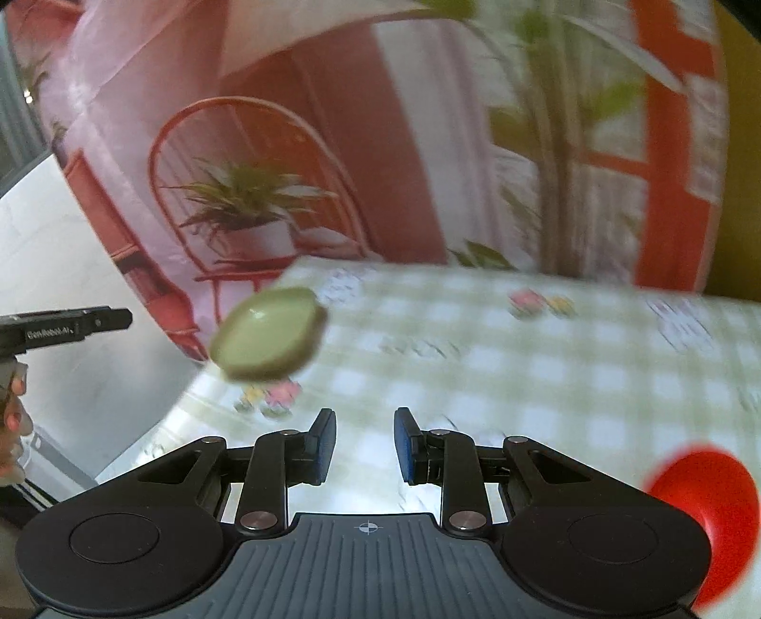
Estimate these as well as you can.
- Where would you grab the potted plant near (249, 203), its right or left side, to pull it out toward the nearest side edge of the image?
[A] left
[B] right
- A
- If this image were displayed mirrored, would the potted plant show up on the left or right half?
[A] left
[B] right
- B
